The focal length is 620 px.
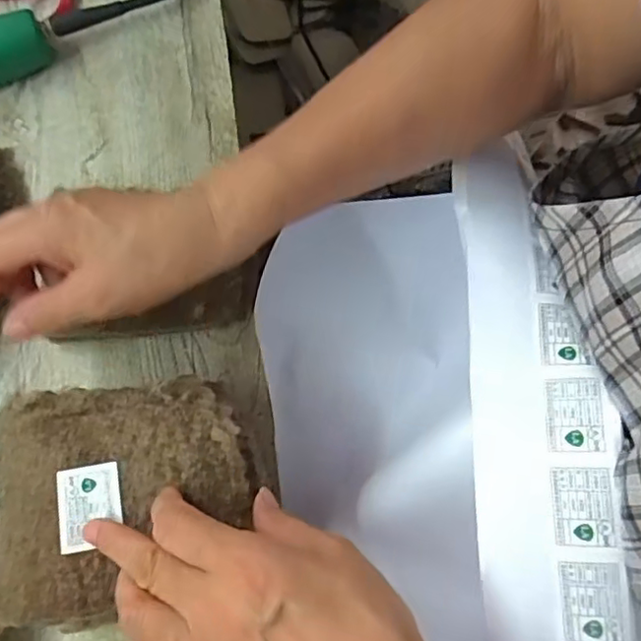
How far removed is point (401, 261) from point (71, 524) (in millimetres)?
262

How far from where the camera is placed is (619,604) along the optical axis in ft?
0.89

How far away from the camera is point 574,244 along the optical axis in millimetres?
271

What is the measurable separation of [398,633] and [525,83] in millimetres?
264

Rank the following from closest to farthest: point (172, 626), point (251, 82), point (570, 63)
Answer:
point (172, 626) < point (570, 63) < point (251, 82)

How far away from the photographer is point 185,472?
1.006ft

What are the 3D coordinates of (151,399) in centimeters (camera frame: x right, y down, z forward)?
(-9.0, 4.2, 32.1)

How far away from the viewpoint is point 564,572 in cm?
27.4

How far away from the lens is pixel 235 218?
0.954ft

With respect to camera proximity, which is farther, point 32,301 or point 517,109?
point 517,109

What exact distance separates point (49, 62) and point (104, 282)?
0.27 metres

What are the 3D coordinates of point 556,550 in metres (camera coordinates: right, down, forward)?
(0.102, 0.101, 0.276)

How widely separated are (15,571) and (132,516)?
59mm

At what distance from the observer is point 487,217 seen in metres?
0.35

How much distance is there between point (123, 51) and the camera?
46.2 centimetres

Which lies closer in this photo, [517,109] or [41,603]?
[41,603]

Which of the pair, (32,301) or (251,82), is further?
(251,82)

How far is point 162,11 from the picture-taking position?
47.1 cm

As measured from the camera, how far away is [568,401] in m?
0.29

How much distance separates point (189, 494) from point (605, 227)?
0.22m

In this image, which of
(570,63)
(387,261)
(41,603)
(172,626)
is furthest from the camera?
(387,261)

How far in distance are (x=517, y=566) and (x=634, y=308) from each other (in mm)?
125

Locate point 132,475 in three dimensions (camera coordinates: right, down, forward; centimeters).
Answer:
(-9.5, 7.8, 30.7)
